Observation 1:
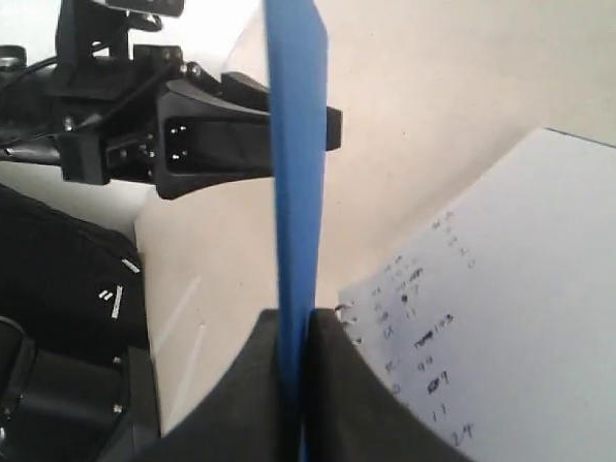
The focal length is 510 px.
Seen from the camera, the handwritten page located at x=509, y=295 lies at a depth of 24 centimetres.
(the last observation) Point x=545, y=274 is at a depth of 23 centimetres.
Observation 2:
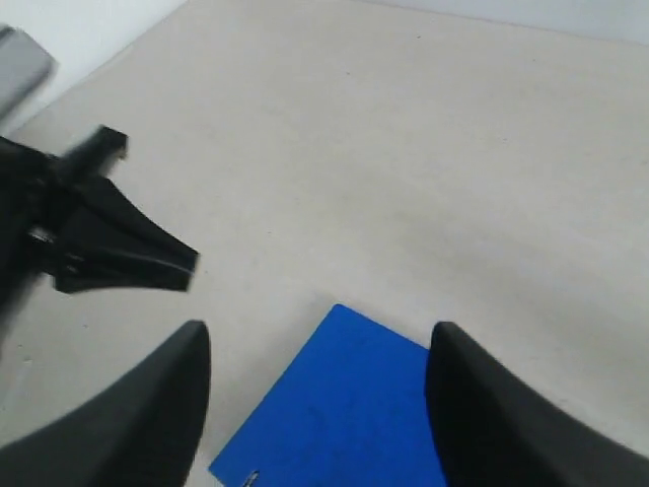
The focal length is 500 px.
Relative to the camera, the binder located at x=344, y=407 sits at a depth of 35 centimetres.
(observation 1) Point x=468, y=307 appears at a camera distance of 26 centimetres.
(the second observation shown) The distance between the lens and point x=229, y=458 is 36 centimetres.
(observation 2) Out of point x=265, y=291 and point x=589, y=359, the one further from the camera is point x=265, y=291.
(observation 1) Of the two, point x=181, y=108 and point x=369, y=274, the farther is point x=369, y=274.
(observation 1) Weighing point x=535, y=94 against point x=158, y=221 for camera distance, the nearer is point x=535, y=94.
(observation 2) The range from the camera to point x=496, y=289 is 38 centimetres.
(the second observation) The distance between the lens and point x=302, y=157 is 56 centimetres.
